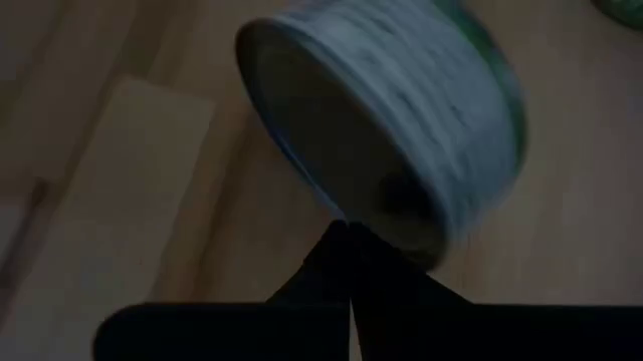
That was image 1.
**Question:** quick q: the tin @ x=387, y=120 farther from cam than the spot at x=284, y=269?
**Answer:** no

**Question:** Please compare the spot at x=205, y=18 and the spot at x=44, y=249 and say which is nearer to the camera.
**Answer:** the spot at x=44, y=249

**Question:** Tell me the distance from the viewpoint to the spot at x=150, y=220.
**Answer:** about 5.0 in

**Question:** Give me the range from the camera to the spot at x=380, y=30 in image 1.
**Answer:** about 3.0 in

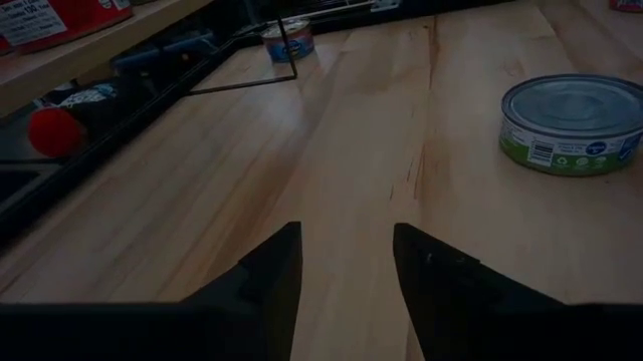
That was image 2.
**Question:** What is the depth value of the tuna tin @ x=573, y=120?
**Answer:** about 8.1 in

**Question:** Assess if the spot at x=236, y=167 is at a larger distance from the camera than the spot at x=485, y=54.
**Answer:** no

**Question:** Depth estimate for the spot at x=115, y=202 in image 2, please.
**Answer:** about 12.8 in

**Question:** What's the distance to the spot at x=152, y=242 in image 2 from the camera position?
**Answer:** about 10.4 in

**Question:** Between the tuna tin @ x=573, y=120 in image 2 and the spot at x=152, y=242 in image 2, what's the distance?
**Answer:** about 12.4 in

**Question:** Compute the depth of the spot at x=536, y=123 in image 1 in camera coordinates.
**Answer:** about 6.4 in

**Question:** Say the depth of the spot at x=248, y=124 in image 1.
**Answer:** about 5.5 in

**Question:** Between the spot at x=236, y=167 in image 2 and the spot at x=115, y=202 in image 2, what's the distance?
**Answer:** about 5.0 in

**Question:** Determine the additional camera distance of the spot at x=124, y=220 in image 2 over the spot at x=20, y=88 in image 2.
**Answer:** about 5.7 in

